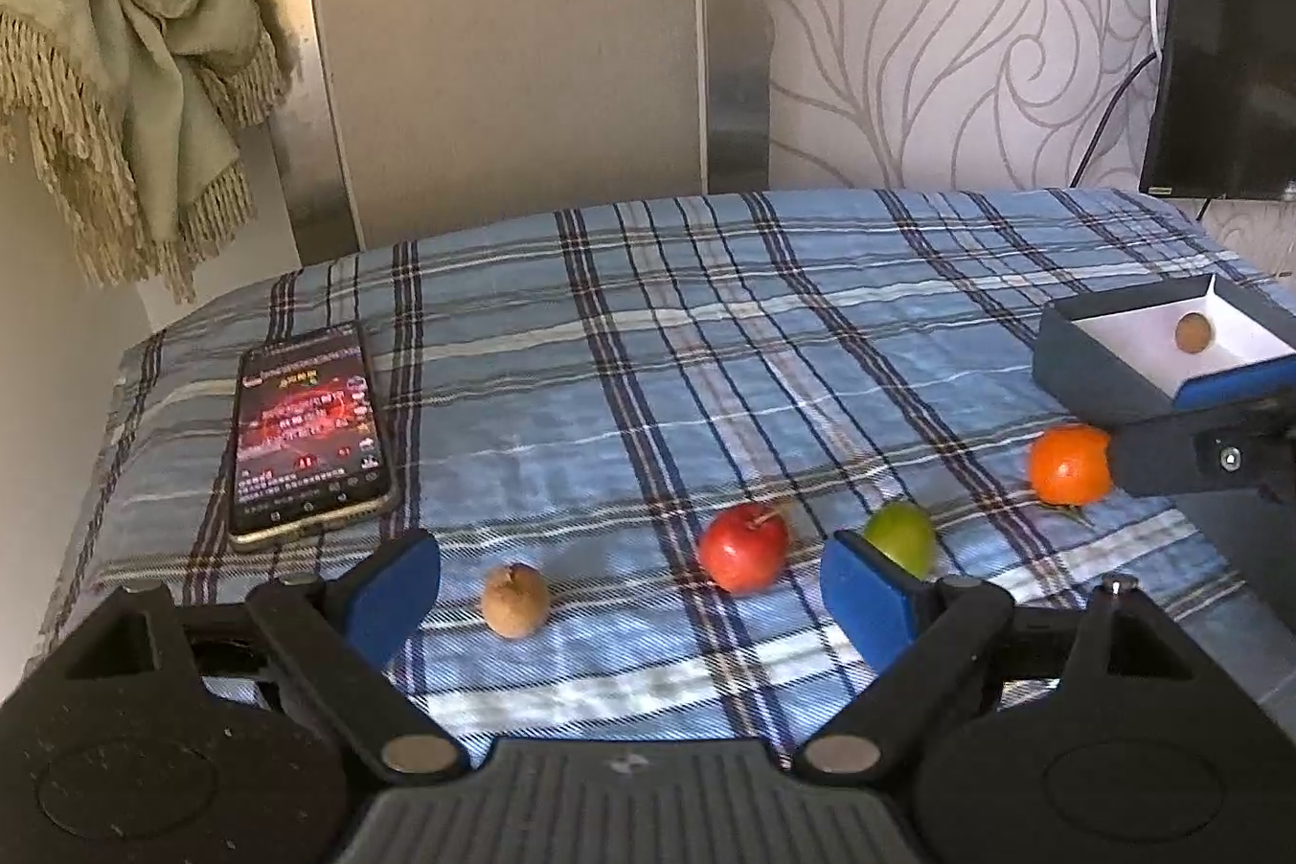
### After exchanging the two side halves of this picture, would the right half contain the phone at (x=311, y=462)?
yes

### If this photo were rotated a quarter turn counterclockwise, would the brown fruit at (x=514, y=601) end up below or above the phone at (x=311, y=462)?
above

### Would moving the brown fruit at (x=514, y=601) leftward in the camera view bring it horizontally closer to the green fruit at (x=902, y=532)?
no

